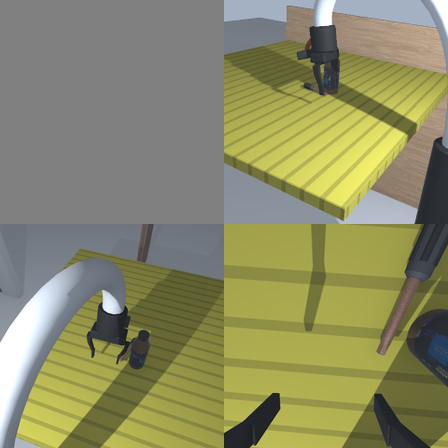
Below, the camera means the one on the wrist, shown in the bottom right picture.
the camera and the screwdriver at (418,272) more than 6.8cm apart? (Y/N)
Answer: Y.
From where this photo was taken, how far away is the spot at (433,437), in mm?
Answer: 159mm.
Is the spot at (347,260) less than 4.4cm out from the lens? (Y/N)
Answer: N.
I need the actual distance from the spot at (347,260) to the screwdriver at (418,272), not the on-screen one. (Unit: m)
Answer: 0.053m.
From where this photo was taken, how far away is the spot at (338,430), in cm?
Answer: 16.5cm.
